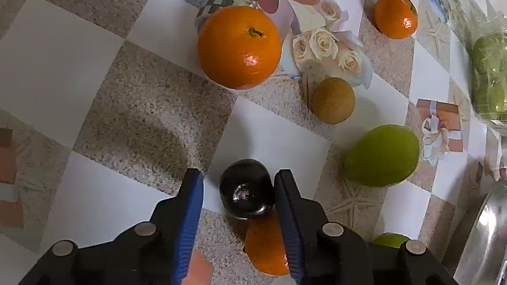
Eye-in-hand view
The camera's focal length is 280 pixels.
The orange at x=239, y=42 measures 3.8 cm across.
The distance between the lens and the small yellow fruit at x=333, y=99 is 14.4 cm.
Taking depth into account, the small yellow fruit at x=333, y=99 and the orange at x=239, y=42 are 6.3 cm apart.
